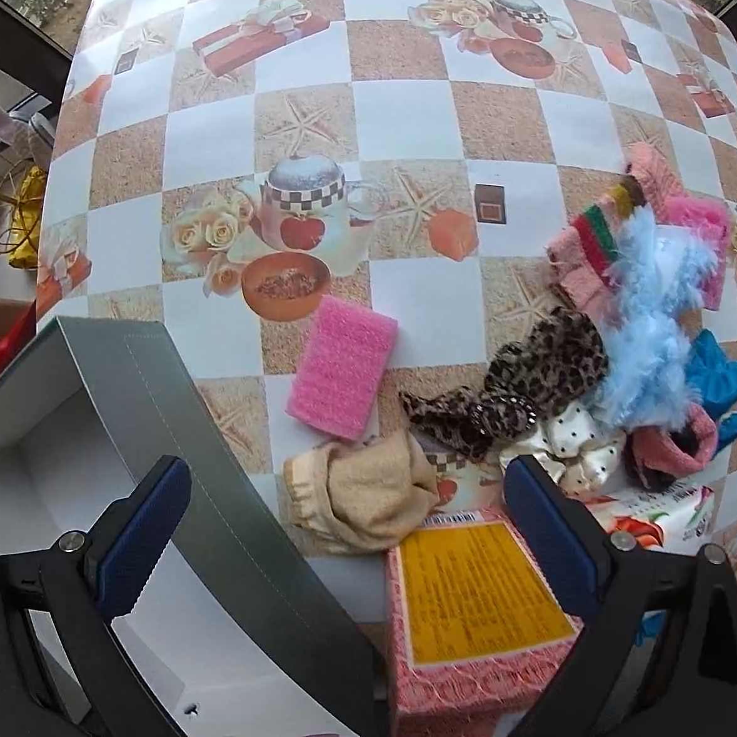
1. Say which is nearer to the lens: the pink sponge at pixel (x=347, y=351) or the grey box at pixel (x=232, y=614).
The grey box
2. Determine whether the pink sponge at pixel (x=347, y=351) is narrower than 30 mm. Reply YES or NO.
NO
3. How much length does the pink sponge at pixel (x=347, y=351) have?
69 mm
